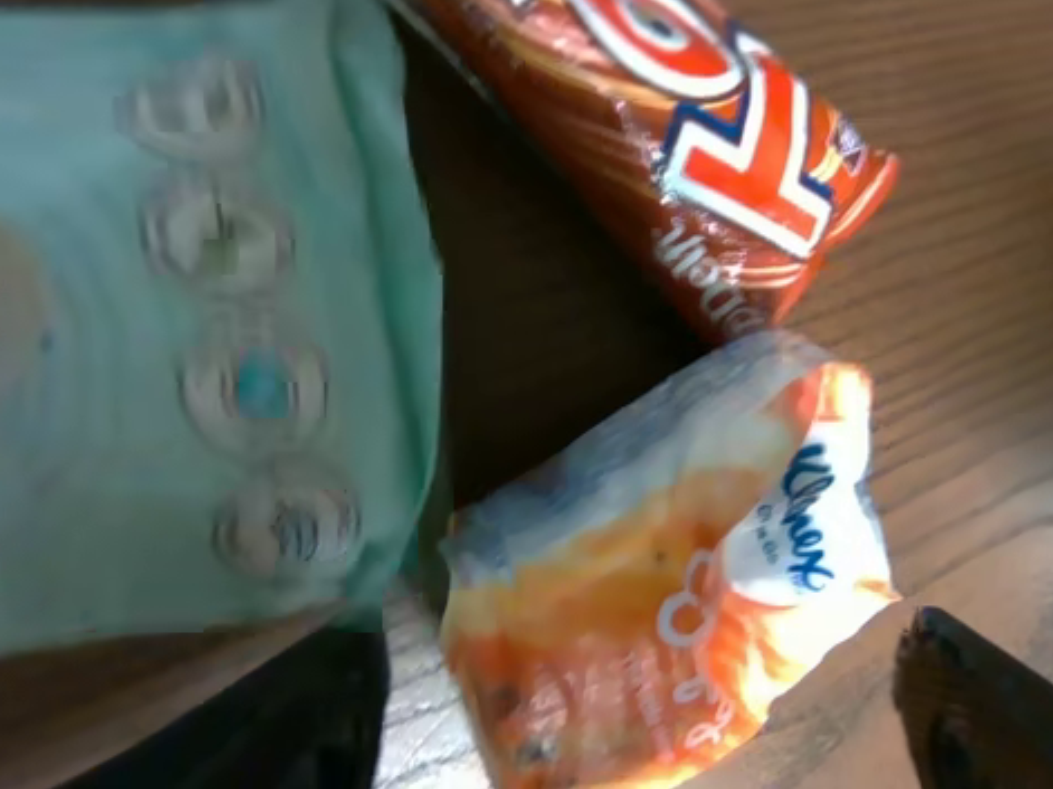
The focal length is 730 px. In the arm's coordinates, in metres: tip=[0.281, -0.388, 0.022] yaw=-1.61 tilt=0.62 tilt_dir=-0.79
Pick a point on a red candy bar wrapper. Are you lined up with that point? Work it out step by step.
Red candy bar wrapper: pixel (725, 170)
Spot straight below the gripper: (615, 638)
Offset right in the image ≈ 0.016 m
Offset up in the image ≈ 0.066 m
Image right, in the arm's axes = (cos(yaw), sin(yaw)) = (cos(-1.61), sin(-1.61)) = (-0.039, -0.999)
Image up, in the arm's axes = (-sin(yaw), cos(yaw)) = (0.999, -0.039)
Move = offset right × image right + offset up × image up = 0.016 × (-0.039, -0.999) + 0.066 × (0.999, -0.039) = (0.065, -0.019) m
New position = tip + move = (0.281, -0.388) + (0.065, -0.019) = (0.346, -0.407) m
Distance to move = √(0.065² + (-0.019)²) = 0.068 m
Lined up (within 0.02 m)? 0.068 ≥ 0.02, so no
